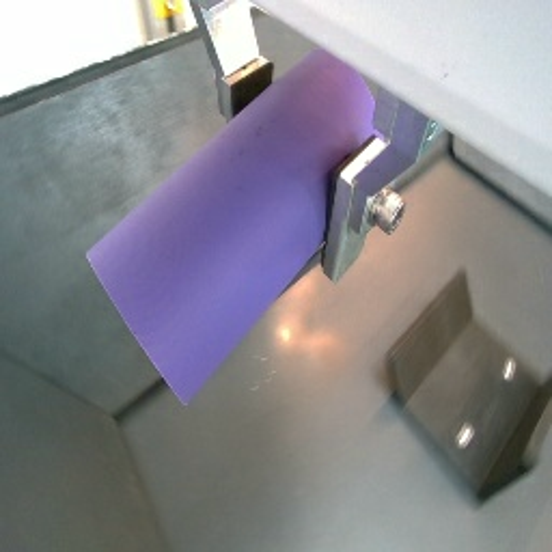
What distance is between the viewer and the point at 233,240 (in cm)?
11.2

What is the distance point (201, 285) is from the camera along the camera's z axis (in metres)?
0.108

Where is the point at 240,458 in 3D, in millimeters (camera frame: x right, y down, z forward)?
(-24, 112, 278)

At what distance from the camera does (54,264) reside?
26.8 cm

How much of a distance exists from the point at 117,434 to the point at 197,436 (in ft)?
0.213

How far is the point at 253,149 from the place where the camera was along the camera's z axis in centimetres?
12.1

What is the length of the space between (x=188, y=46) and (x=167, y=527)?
313 millimetres

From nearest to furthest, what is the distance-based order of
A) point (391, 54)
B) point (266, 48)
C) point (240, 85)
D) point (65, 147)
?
1. point (391, 54)
2. point (240, 85)
3. point (65, 147)
4. point (266, 48)

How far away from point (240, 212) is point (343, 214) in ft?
0.118

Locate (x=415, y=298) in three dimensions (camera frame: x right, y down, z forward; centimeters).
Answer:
(15.7, 1.6, 36.2)

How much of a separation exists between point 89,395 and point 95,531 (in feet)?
0.288

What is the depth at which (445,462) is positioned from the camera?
0.277 m

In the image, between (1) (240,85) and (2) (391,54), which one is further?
(1) (240,85)

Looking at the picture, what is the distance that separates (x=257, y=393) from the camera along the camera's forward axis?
30.6 cm

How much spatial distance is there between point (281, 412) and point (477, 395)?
0.583ft

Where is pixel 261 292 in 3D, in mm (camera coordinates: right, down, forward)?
(-3, 4, 121)

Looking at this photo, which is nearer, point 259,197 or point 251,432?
point 259,197

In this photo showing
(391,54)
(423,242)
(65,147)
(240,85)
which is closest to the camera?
(391,54)

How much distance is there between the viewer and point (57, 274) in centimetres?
26.9

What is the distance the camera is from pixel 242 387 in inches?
12.17

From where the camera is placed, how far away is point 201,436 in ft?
0.939

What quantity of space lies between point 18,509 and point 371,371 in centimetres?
27.5

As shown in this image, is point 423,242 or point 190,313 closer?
point 190,313
